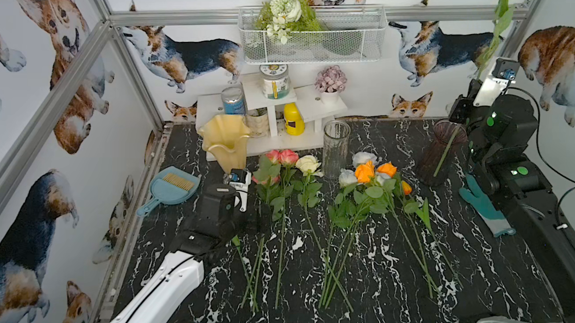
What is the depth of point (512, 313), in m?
0.82
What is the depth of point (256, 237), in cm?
94.8
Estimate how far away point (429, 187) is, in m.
1.05
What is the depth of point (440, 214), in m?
0.99
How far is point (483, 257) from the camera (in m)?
0.91
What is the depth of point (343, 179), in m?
1.02
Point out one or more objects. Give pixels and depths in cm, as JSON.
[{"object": "cream rose", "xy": [308, 166], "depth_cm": 105.9}, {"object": "teal dustpan with brush", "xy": [170, 185], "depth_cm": 105.2}, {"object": "yellow bottle", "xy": [295, 123], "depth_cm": 112.2}, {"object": "woven small jar", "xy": [257, 119], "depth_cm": 113.7}, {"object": "clear glass cylinder vase", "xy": [336, 137], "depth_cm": 94.1}, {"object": "white wooden shelf", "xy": [295, 121], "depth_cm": 111.2}]
